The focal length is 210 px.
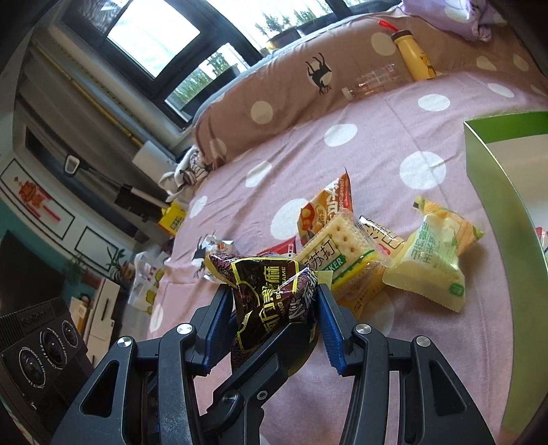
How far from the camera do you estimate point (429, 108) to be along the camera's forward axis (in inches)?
9.44

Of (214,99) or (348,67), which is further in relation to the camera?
(214,99)

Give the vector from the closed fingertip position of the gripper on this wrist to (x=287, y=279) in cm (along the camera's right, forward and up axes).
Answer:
(0.7, -2.1, 1.3)

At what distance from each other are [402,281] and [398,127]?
0.267 metres

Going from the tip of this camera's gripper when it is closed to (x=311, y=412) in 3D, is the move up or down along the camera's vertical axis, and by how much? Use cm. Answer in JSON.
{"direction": "down", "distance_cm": 12.2}

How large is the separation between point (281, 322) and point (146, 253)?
85.6 centimetres

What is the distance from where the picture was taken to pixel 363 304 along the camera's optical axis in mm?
160

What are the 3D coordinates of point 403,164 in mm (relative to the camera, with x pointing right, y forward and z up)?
(173, 229, 92)

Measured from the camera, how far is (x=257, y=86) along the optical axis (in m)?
0.478

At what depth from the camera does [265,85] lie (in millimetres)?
471

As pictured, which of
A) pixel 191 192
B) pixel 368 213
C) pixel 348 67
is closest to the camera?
pixel 368 213

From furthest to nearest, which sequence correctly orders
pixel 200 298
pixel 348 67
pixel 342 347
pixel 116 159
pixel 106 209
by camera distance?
1. pixel 106 209
2. pixel 116 159
3. pixel 348 67
4. pixel 200 298
5. pixel 342 347

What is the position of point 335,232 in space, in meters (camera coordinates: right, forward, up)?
(0.052, 0.171, 0.001)

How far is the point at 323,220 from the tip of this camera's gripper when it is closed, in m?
0.108

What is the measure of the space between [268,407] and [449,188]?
303 mm

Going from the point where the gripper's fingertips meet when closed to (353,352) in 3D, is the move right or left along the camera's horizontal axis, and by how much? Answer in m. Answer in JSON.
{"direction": "right", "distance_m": 0.030}

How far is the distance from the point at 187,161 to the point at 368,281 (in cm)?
69.8

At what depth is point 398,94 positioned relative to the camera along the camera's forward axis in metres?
0.309

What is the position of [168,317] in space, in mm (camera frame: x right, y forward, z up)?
(-198, 347, -160)

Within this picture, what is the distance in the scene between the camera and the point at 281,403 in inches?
6.17

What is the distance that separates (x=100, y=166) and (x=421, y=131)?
1.670 metres

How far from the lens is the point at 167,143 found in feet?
3.751

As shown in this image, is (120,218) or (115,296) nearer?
(115,296)

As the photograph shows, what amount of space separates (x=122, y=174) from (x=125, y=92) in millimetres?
565

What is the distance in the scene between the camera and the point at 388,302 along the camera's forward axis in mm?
161

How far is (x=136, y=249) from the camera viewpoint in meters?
2.041

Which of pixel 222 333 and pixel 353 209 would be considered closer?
pixel 222 333
